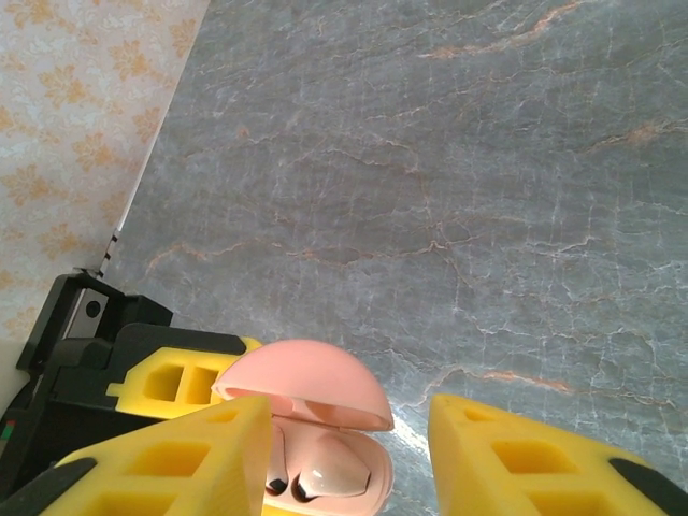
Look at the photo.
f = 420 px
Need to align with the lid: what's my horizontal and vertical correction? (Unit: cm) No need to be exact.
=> Left: 1 cm, then up: 0 cm
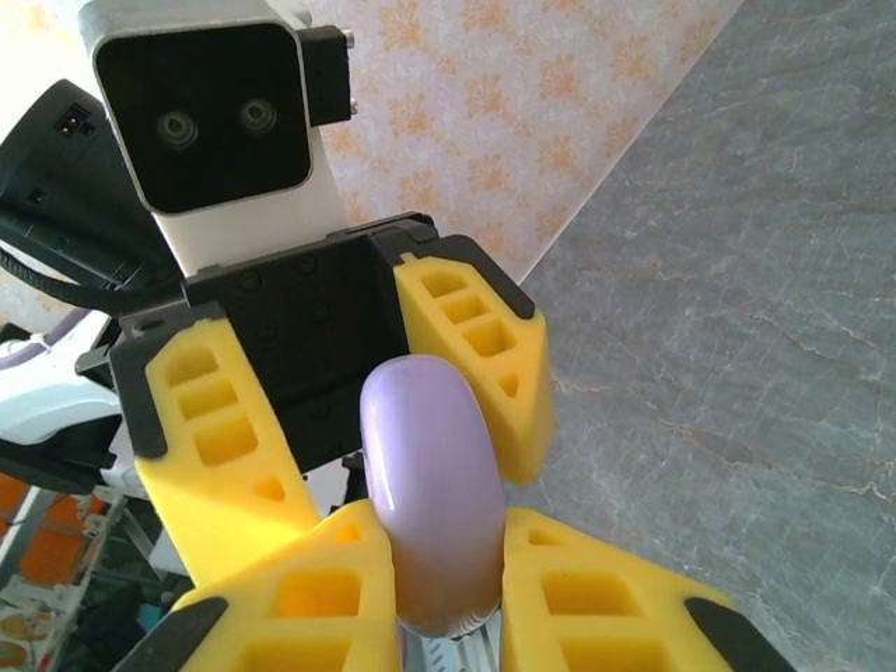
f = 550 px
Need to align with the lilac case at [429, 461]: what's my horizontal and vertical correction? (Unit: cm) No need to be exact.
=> Left: 0 cm, then up: 2 cm
